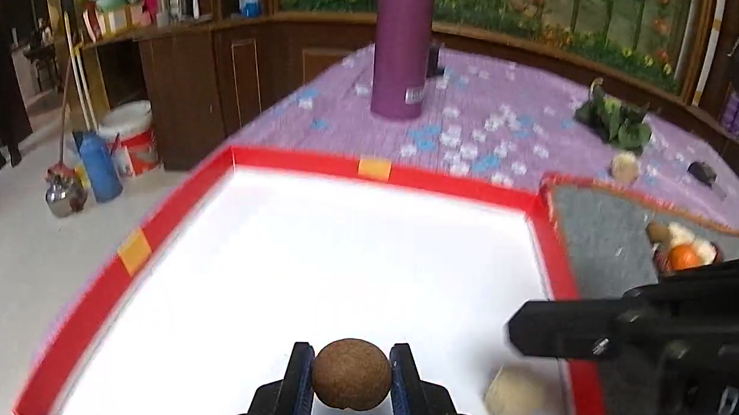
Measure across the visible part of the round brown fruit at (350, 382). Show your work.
Real span ≈ 2.2 cm
Edge pixels: (348, 408), (355, 338)
Span in the image = √((355 - 348)² + (408 - 338)²) = 70 px
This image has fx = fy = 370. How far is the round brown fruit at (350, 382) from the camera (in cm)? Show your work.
Depth = focal length · real span / span in the image = 370 · 2.2 / 70 = 11.6 cm
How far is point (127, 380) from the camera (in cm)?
15.5
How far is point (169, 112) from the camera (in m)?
1.458
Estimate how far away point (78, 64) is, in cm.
133.5
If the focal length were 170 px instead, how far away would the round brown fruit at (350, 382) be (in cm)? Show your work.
Depth = focal length · real span / span in the image = 170 · 2.2 / 70 = 5.3 cm
